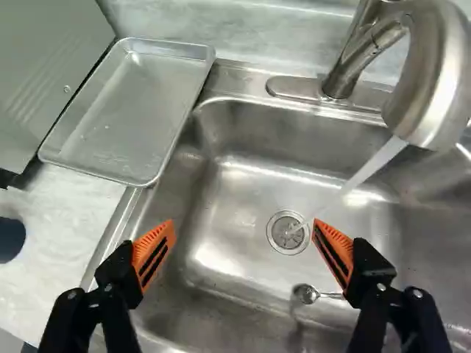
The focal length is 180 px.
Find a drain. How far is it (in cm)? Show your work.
Position in the image: (291, 244)
Endpoints: (275, 213), (300, 252)
Span in pixels = sqrt((300 - 275)**2 + (252 - 213)**2) = 46 px
Actual span ~ 11.6 cm
Distance from the camera = focal length * actual span / span in pixels = 180 * 11.6 / 46 = 45.4 cm
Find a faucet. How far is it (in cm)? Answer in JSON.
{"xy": [425, 110], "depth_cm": 10.7}
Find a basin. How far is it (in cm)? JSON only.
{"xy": [257, 159], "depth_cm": 49.3}
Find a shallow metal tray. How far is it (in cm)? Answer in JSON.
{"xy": [116, 134], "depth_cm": 32.6}
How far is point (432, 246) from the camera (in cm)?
33.7
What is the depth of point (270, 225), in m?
0.473
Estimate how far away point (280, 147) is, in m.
0.436
